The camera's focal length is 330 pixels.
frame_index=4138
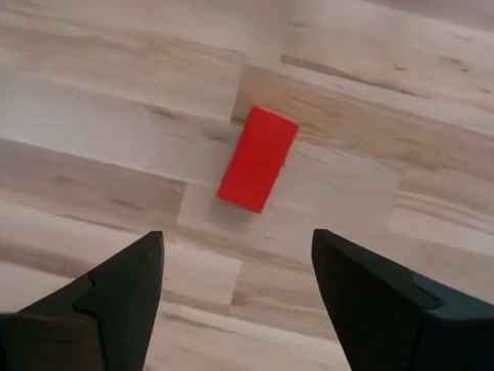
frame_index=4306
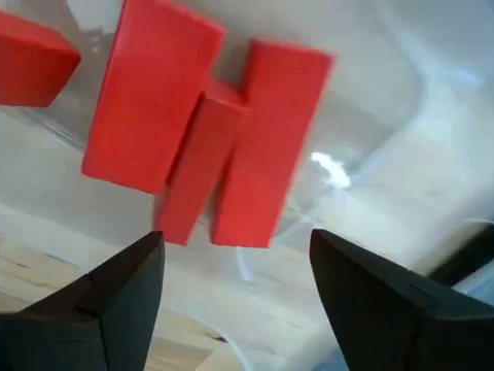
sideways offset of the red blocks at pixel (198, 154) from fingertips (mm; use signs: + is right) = -14
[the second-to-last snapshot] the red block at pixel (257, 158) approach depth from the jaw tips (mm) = 102
